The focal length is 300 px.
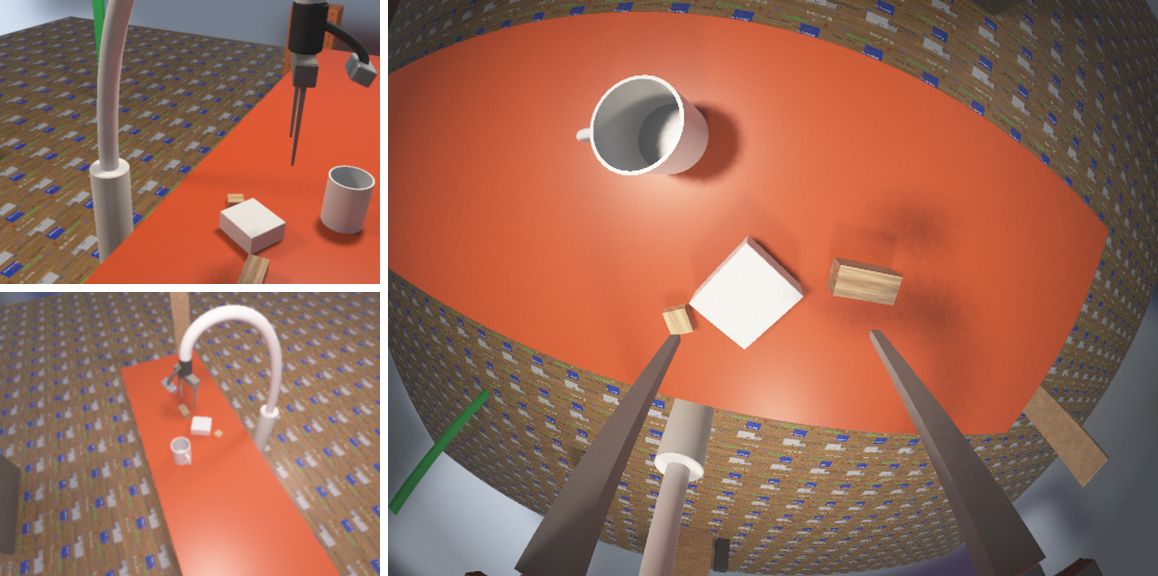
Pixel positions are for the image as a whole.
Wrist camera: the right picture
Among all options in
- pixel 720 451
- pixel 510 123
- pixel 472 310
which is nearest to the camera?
pixel 510 123

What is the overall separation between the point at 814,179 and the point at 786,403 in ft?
1.002

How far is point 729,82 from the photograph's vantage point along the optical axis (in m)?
0.266

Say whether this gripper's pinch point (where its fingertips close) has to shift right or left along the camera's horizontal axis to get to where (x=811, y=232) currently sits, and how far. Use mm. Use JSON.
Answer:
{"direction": "right", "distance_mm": 41}

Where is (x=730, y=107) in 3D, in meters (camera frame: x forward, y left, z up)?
(0.277, 0.045, 0.190)

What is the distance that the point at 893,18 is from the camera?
885mm

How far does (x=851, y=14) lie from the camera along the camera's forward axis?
2.918 feet

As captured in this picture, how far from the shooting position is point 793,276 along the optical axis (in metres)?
0.347

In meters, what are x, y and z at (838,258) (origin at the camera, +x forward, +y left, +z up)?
(0.335, -0.074, 0.033)

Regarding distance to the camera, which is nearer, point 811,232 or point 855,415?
point 811,232

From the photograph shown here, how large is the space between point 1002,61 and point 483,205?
6.595ft

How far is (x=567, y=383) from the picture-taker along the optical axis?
153.0 cm

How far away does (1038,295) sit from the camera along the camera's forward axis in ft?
1.205

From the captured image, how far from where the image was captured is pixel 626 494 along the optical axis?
6.560ft

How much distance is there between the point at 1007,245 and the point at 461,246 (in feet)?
2.796

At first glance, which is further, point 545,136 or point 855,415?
point 855,415

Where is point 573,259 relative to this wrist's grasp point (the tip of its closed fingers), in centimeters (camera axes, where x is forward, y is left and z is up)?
(18.6, 25.7, 6.0)

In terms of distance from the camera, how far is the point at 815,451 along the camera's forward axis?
68.80 inches

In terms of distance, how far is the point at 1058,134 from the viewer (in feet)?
3.380

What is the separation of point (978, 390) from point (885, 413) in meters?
0.185

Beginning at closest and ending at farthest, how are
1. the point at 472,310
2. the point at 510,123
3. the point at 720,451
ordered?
the point at 510,123 < the point at 472,310 < the point at 720,451

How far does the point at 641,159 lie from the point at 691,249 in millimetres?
116

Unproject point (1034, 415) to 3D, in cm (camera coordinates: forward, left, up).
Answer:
(102.1, -131.3, -63.7)

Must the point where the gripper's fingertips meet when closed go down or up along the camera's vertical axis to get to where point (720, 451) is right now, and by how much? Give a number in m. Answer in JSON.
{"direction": "down", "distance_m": 1.031}

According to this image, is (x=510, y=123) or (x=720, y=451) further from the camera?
(x=720, y=451)

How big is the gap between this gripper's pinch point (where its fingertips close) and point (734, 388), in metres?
0.290

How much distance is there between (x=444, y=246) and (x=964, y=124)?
32.66 inches
